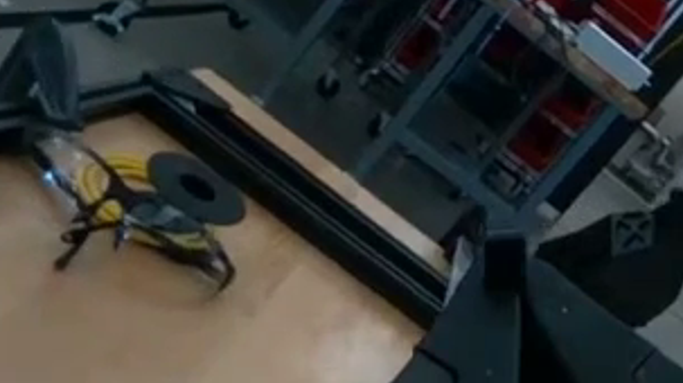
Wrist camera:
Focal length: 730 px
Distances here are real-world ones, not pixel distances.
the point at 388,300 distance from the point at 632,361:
20.1 in
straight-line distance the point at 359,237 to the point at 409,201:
96.4 in
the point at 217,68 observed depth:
121.5 in
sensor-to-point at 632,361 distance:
2.7 in
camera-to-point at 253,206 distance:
22.5 in
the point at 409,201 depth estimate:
119.7 in
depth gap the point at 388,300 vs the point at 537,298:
19.2 in
